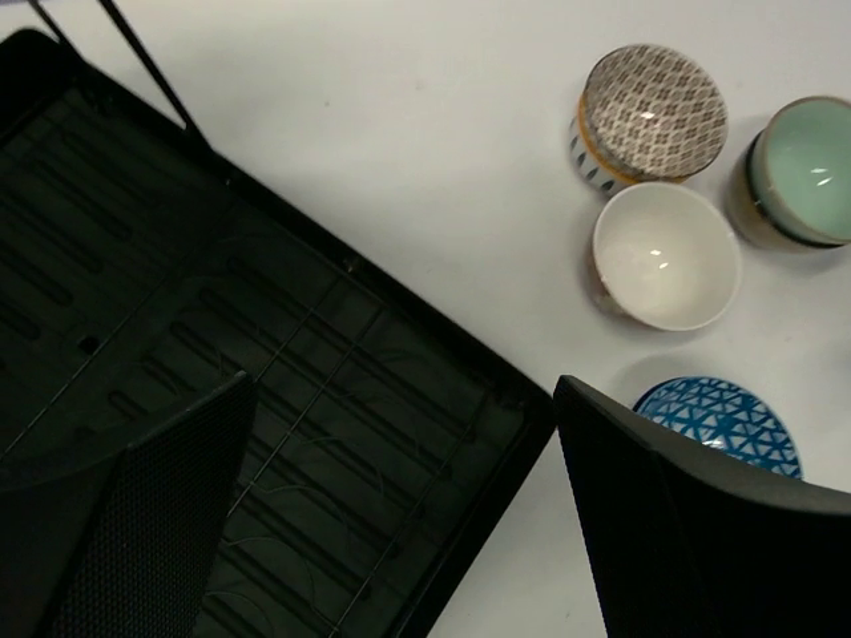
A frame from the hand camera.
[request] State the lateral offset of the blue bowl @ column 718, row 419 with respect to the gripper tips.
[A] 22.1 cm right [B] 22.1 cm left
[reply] [A]
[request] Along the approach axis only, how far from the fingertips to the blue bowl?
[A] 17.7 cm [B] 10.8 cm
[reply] [B]
